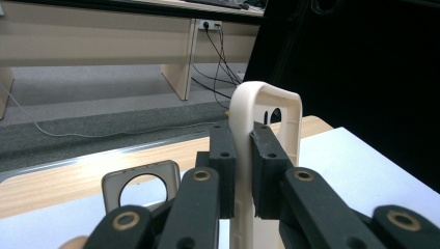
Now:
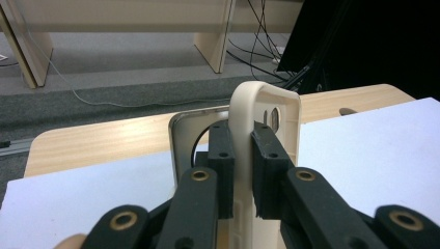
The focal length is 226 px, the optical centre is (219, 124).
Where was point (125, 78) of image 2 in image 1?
[91, 108]
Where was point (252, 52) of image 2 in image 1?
[216, 78]
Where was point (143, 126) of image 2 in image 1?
[99, 166]
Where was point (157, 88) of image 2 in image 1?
[123, 117]
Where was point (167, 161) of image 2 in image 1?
hidden
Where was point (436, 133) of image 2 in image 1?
[339, 157]
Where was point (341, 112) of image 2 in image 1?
hidden
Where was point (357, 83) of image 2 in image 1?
[305, 108]
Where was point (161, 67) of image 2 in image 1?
[128, 96]
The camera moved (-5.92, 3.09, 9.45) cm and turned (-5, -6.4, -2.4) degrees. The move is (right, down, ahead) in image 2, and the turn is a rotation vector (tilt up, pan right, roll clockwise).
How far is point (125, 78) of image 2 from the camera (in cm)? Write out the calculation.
Match in image 1: (91, 108)
Lens distortion: small
With the camera's turn undone = (91, 108) rotated by (5, 6.4, 2.4) degrees = (122, 85)
Shift in y = 85 - 78 = 7 px, too small to triangulate
Depth ≈ 155.0 cm
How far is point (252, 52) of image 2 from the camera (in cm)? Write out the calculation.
Match in image 1: (216, 78)
Lens distortion: small
With the camera's turn undone = (216, 78) rotated by (5, 6.4, 2.4) degrees = (244, 57)
Shift in x = 244 - 252 = -8 px, too small to triangulate
Depth ≈ 211.3 cm
